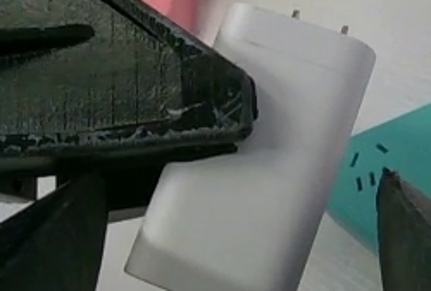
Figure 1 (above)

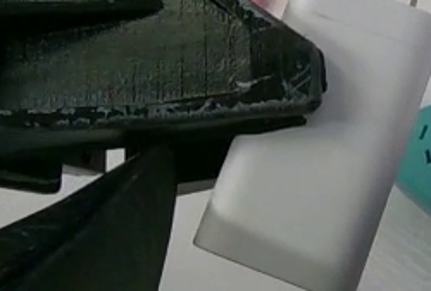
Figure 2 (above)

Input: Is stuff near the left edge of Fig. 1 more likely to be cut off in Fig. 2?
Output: no
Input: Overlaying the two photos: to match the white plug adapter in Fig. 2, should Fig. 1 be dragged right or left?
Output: right
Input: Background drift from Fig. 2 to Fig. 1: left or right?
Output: left
